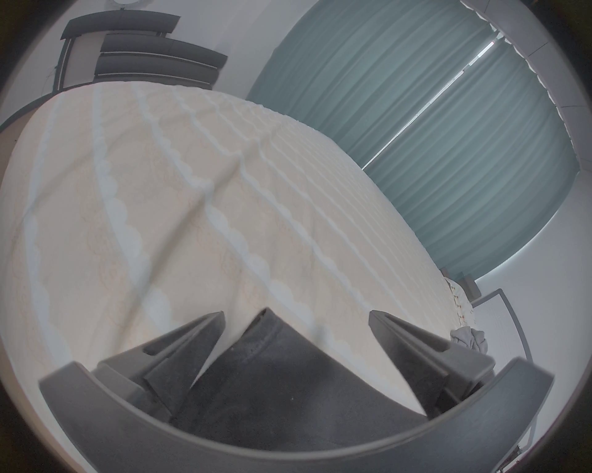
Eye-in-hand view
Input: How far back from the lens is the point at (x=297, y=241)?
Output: 17.6 cm
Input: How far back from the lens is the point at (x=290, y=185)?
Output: 23.6 cm
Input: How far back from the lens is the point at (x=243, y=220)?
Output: 14.4 cm
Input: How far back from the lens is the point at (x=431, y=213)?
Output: 116.5 cm
